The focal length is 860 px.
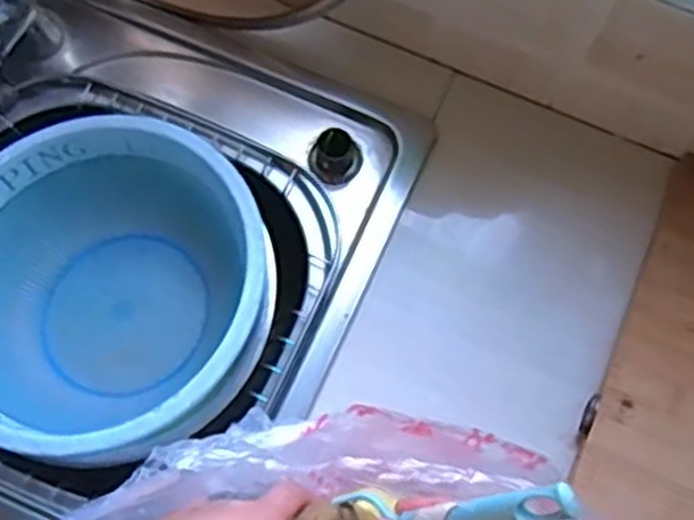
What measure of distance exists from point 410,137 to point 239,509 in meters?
0.308

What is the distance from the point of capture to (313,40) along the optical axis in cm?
70.0

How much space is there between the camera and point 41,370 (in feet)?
2.105

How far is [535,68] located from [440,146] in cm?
9.1

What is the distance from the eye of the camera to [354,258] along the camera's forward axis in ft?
2.084

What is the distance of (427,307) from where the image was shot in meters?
0.645

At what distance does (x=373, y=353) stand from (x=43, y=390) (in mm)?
245

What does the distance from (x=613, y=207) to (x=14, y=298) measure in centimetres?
47.3

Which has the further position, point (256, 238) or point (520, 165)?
point (520, 165)

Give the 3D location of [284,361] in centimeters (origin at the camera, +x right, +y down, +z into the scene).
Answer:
(-4.5, 7.4, 62.8)

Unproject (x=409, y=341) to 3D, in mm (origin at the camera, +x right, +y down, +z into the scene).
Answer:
(46, 61, 634)

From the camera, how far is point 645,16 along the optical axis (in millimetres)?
544

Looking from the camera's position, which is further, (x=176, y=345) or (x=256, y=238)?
(x=176, y=345)

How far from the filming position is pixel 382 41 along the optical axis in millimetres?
689

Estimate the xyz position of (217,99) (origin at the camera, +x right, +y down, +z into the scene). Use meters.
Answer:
(-0.131, -0.162, 0.865)

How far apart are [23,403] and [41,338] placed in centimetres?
5.9

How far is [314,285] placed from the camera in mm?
641

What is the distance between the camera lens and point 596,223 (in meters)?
0.675

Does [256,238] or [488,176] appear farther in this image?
[488,176]

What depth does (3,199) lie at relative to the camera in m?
0.642

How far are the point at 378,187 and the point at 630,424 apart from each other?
0.820 feet
